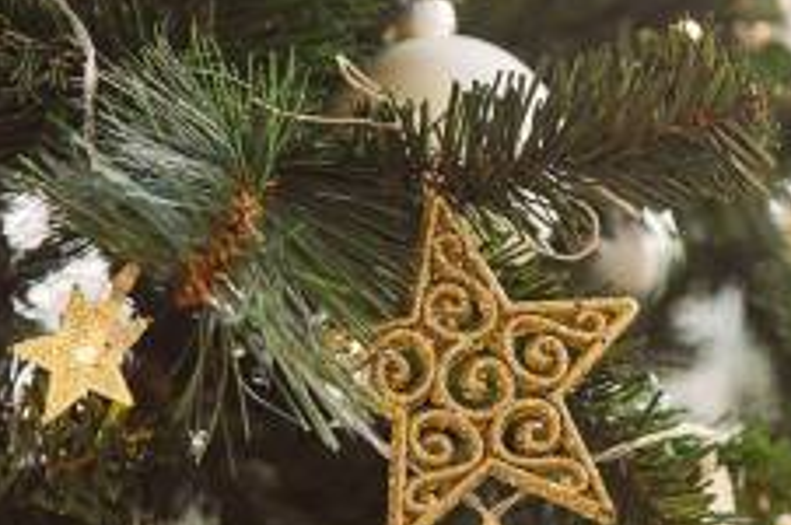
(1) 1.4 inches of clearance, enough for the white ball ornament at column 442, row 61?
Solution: nope
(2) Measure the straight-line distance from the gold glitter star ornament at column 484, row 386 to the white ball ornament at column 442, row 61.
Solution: Approximately 4.2 inches.
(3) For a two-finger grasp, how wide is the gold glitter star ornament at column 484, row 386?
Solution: That'd be about 3.4 inches.
